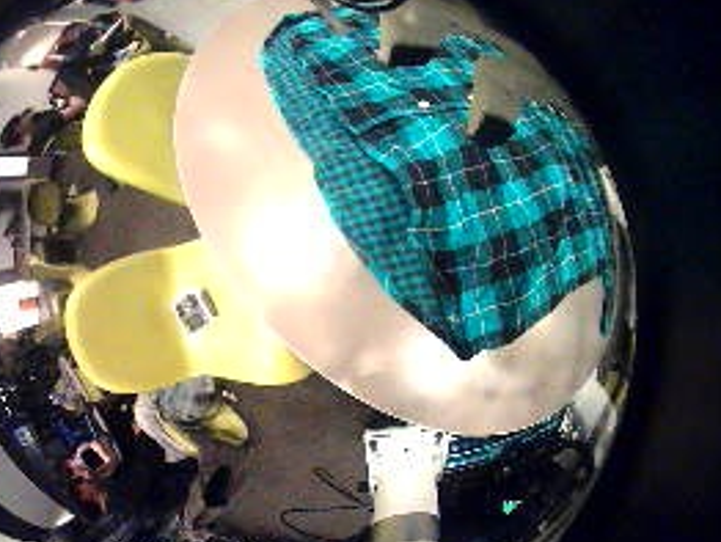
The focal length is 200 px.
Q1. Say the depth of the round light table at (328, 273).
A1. 20.6 centimetres

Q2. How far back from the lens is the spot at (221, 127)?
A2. 19.8 centimetres

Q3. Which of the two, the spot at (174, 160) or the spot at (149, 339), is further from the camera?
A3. the spot at (149, 339)

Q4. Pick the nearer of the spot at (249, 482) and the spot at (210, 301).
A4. the spot at (210, 301)

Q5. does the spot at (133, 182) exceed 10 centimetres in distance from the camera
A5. yes

